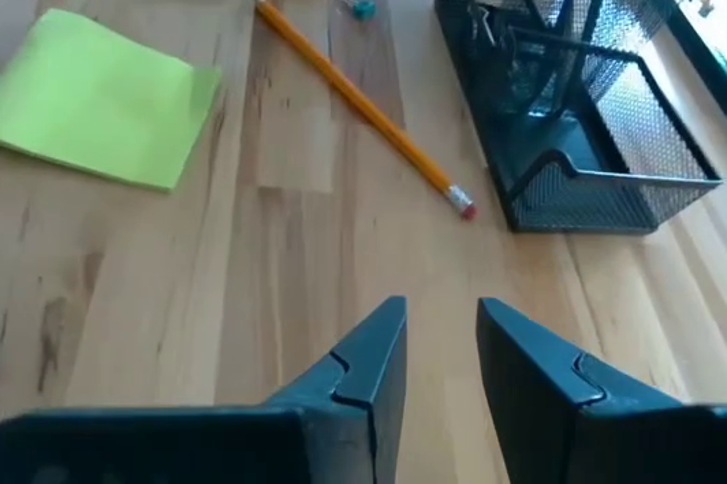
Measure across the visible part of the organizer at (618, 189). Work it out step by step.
Actual size ≈ 11.3 cm
Opposite edges: (478, 133), (651, 79)
Apparent size = √((651 - 478)² + (133 - 79)²) = 181 px
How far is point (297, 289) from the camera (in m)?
0.181
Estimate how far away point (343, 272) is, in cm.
19.2
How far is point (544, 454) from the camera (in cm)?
6.9
